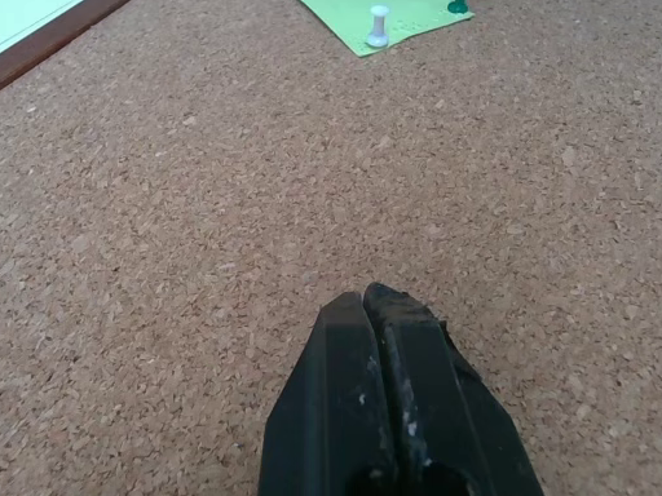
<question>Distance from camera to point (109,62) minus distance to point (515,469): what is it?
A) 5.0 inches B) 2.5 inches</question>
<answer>A)</answer>
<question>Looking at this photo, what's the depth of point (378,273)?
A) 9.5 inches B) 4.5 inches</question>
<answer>B)</answer>
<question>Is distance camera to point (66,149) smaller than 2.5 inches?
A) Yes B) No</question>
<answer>B)</answer>
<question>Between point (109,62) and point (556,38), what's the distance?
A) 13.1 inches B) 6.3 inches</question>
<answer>B)</answer>
